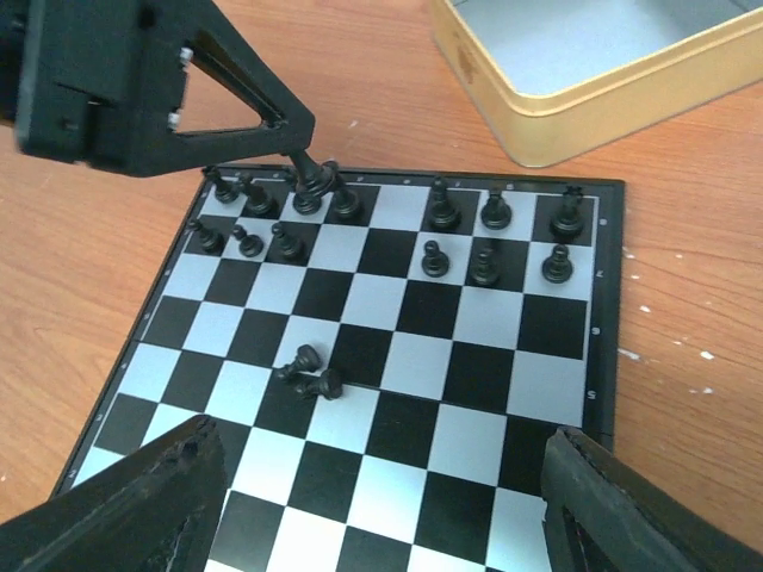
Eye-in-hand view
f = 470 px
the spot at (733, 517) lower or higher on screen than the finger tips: lower
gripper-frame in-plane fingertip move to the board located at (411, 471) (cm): 1.2 right and 10.4 down
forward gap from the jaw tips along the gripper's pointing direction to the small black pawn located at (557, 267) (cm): 14.4
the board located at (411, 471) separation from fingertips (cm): 13.3
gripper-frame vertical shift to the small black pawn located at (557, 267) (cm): 2.9 down
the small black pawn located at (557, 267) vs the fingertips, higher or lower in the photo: higher
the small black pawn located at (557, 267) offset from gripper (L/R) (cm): 8.6 right
